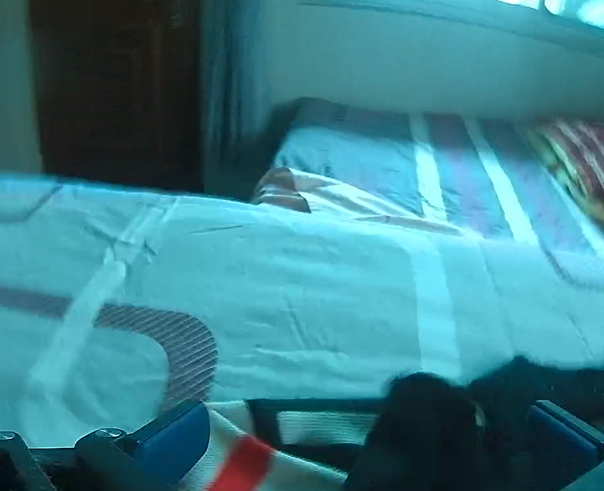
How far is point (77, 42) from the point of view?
1.704 m

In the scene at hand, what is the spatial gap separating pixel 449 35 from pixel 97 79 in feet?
4.510

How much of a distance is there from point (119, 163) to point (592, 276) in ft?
6.331

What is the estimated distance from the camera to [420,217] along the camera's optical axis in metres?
1.002

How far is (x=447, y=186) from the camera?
116.1 cm

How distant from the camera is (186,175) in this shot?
1924 millimetres

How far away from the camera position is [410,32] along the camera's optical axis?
1.563 meters

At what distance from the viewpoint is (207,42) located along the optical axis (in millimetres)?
1602

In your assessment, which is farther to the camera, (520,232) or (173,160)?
(173,160)

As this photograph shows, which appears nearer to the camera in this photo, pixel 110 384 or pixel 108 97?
pixel 110 384

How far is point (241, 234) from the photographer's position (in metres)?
0.360

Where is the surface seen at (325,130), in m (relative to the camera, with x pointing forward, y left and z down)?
(1.452, -0.067, -0.355)

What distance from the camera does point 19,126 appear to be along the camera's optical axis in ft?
6.055

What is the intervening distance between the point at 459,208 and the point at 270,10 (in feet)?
3.403

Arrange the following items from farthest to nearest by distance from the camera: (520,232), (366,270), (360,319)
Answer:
(520,232)
(366,270)
(360,319)

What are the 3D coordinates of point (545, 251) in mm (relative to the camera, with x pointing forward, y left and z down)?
(367, -203, 3)

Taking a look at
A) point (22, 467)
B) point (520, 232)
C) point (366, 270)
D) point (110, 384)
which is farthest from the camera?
point (520, 232)

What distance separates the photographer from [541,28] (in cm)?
147.6

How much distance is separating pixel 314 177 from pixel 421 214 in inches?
9.85

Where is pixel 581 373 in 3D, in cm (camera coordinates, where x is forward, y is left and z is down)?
(24.4, -16.6, 7.5)

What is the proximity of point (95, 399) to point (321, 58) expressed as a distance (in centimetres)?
160.8

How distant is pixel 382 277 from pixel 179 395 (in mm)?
160

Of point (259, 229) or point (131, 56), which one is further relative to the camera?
point (131, 56)
